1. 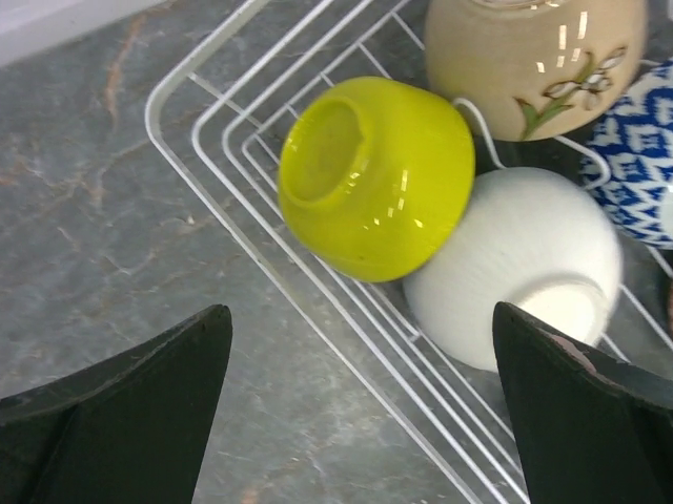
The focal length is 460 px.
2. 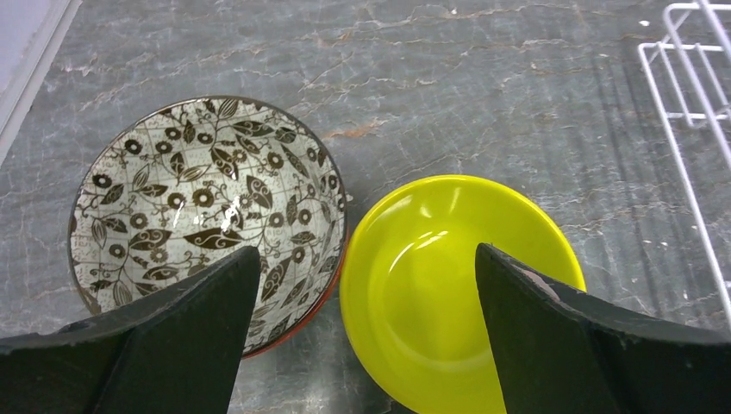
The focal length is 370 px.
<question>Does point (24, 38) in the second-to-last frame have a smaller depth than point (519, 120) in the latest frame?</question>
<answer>nope</answer>
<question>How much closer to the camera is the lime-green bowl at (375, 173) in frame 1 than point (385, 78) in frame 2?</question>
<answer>7.5cm</answer>
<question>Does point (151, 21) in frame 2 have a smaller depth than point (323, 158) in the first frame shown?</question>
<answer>nope</answer>
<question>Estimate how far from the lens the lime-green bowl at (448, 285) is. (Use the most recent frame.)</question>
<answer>about 20.9cm</answer>
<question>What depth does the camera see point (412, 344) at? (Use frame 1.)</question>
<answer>about 32.8cm</answer>
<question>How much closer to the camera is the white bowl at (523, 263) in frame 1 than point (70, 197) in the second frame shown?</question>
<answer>3.5cm</answer>
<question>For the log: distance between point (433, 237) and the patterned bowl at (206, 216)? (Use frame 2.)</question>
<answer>about 12.7cm</answer>
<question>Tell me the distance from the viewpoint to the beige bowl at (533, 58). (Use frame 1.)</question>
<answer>about 20.0cm</answer>
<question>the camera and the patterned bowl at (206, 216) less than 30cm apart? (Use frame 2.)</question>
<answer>yep</answer>
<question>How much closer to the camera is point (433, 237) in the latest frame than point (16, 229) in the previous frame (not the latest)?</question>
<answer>14.3cm</answer>
